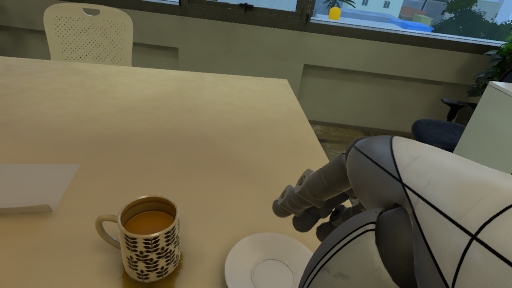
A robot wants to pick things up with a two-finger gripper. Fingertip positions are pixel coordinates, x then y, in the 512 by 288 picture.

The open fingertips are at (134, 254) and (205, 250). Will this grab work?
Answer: No

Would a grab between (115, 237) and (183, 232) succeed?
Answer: Yes

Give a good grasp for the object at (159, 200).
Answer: [[117, 249], [183, 237]]

